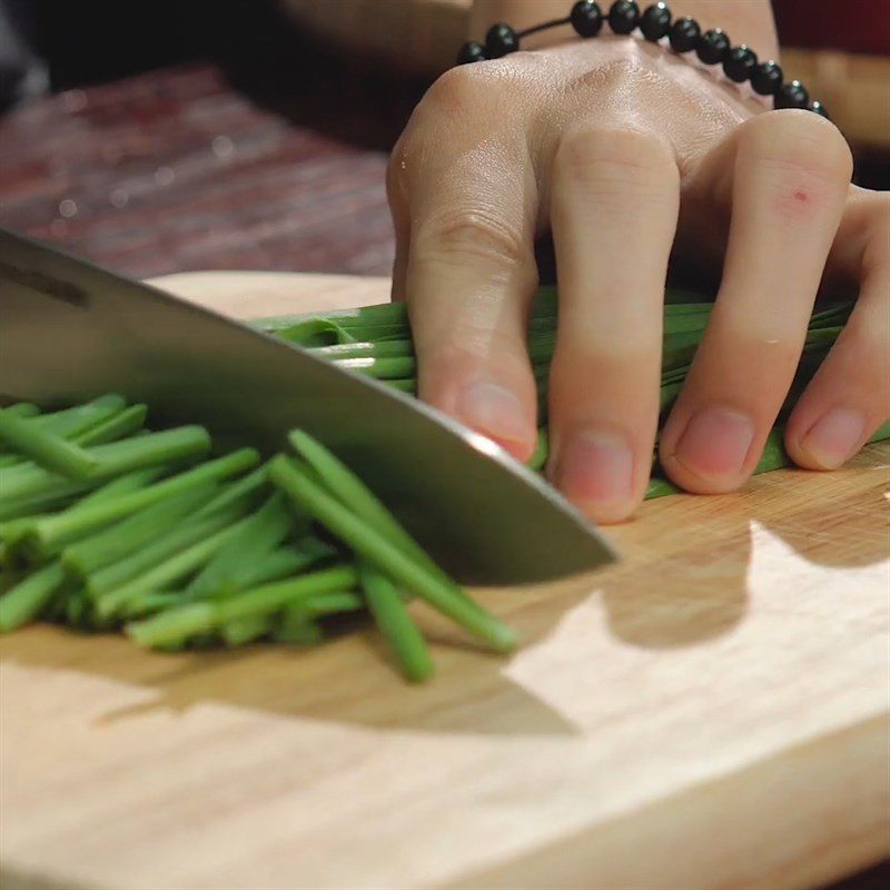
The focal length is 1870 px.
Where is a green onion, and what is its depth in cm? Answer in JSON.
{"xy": [387, 555], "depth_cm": 26.9}
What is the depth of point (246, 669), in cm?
27.3
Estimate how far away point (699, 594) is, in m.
0.285
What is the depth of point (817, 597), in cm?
28.6
